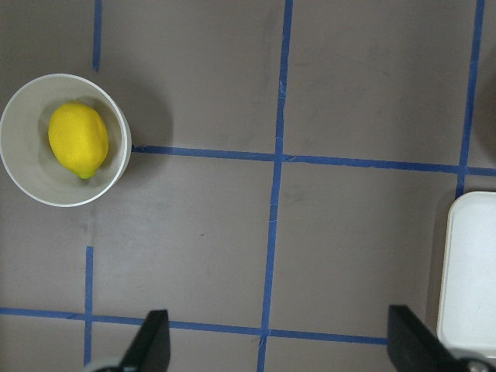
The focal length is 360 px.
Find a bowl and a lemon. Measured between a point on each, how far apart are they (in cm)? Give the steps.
Bowl: at (32, 164), depth ≈ 44.1 cm
Lemon: at (78, 136), depth ≈ 42.0 cm
Difference in the image plane ≈ 7.5 cm
Depth difference = 44.1 - 42.0 = 2.1 cm
Total distance = √(difference in the image plane² + depth difference²) = √(7.5² + 2.1²) = 7.8 cm
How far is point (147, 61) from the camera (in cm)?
46.7
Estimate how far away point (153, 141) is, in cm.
47.8
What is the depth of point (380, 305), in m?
0.488
